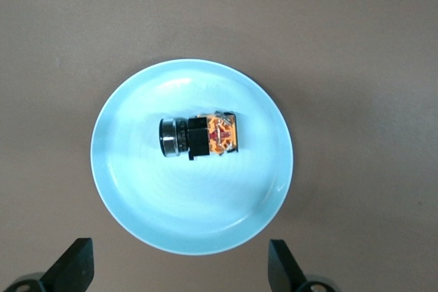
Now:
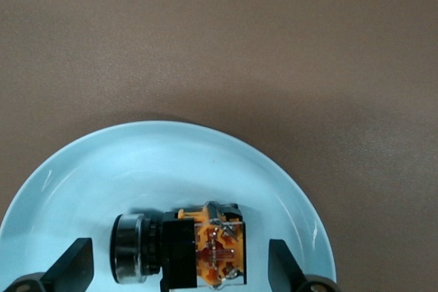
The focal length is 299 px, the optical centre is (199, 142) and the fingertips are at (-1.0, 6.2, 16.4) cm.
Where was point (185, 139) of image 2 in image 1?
[200, 71]
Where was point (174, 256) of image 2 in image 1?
[195, 137]
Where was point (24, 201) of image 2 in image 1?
[105, 115]
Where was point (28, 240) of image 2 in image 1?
[108, 140]
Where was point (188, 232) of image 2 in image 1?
[203, 123]
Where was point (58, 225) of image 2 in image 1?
[124, 130]
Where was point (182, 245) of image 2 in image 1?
[200, 130]
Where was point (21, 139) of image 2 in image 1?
[99, 78]
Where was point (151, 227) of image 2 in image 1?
[181, 123]
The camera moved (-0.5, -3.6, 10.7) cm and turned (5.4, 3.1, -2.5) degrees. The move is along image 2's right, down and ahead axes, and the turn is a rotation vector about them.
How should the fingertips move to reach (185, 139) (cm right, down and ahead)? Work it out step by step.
Same point in image 1: (200, 71)
Lens distortion: small
With the camera's turn undone = (200, 71) rotated by (-5.4, -3.1, 2.5) degrees = (186, 100)
Shift in y = 100 − 139 = -39 px
Pixels from centre = 100 − 142 = -42 px
Depth = (focal length × move down − pixels from centre × move ahead) / shift = (299 × (-3.6) − (-42) × 10.7) / (-39) = (-1076.4 − (-449.4)) / (-39) = -627 / (-39) = 16.1 cm
Right of the camera = (x − centre x) × depth / focal length = (185 − 199) × 16.1 / 299 = -0.8 cm
Down from the camera = (y − centre y) × depth / focal length = (139 − 142) × 16.1 / 299 = -0.2 cm
Offset = (right, down, depth) − fingertips = (-0.8, -0.2, 16.1) − (-1.0, 6.2, 16.4) = (0.2, -6.4, -0.3) cm
Between the fingers? no
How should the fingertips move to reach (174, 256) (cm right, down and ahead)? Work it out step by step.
Same point in image 1: (195, 137)
Lens distortion: small
With the camera's turn undone = (195, 137) rotated by (-5.4, -3.1, 2.5) degrees = (178, 165)
Shift in y = 165 − 256 = -91 px
Pixels from centre = 165 − 142 = 23 px
Depth = (focal length × move down − pixels from centre × move ahead) / shift = (299 × (-3.6) − 23 × 10.7) / (-91) = (-1076.4 − 246.1) / (-91) = -1322.5 / (-91) = 14.5 cm
Right of the camera = (x − centre x) × depth / focal length = (174 − 199) × 14.5 / 299 = -1.2 cm
Down from the camera = (y − centre y) × depth / focal length = (256 − 142) × 14.5 / 299 = 5.5 cm
Offset = (right, down, depth) − fingertips = (-1.2, 5.5, 14.5) − (-1.0, 6.2, 16.4) = (-0.2, -0.7, -1.9) cm
Between the fingers? yes
